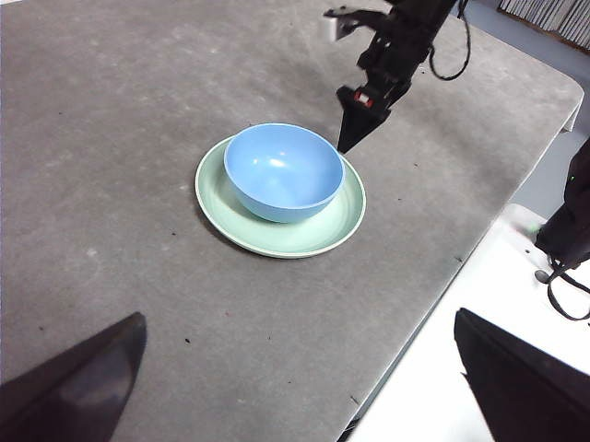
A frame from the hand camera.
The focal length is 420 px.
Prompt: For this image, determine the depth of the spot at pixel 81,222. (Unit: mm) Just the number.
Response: 439

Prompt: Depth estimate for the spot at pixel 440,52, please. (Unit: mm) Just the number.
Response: 831

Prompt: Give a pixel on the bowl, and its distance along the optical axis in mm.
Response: 283,171, 527 mm

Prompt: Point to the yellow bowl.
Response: No yellow bowl visible

